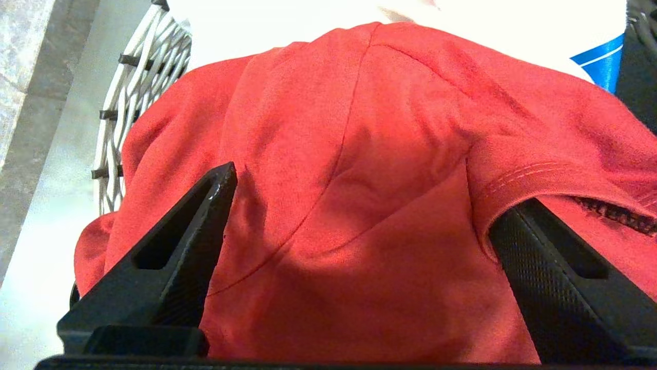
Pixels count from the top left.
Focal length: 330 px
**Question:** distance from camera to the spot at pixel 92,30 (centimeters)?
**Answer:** 41.7 cm

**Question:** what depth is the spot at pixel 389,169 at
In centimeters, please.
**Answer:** 13.2 cm

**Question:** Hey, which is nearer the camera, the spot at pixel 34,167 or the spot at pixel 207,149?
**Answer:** the spot at pixel 207,149

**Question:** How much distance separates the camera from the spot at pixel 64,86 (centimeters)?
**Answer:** 42.7 cm

